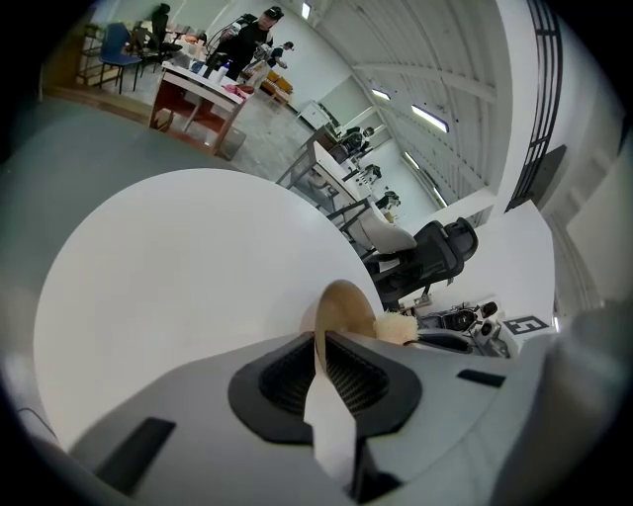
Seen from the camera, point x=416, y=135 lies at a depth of 318 cm.
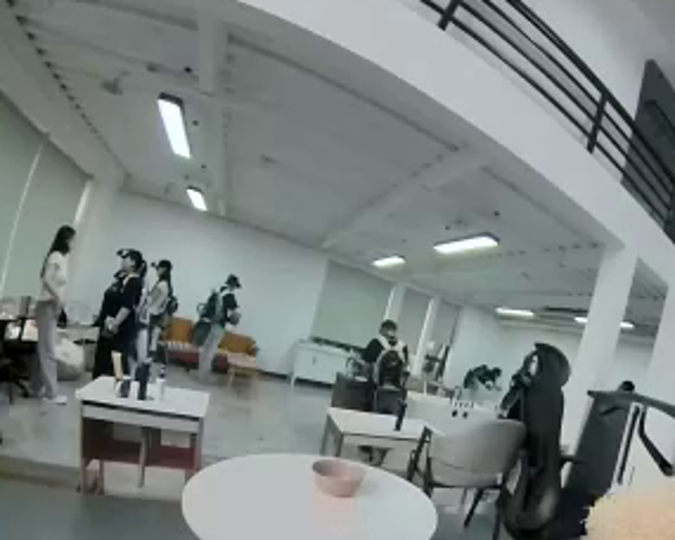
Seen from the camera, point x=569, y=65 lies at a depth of 260 cm.
